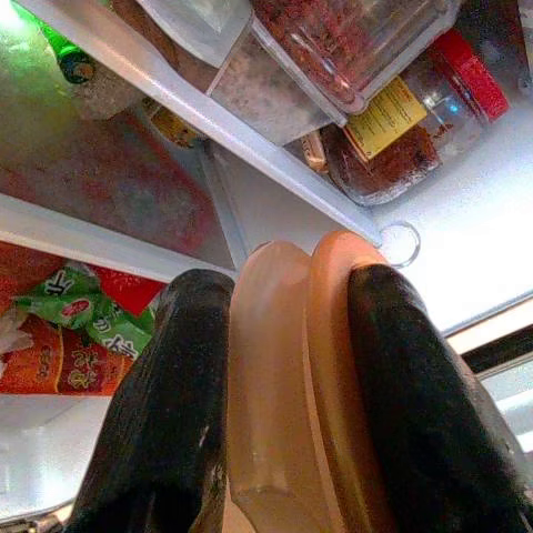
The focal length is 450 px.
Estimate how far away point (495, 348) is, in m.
0.41
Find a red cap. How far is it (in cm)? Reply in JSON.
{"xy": [474, 67], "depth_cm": 34.7}
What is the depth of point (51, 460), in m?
0.69
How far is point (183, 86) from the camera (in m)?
0.23
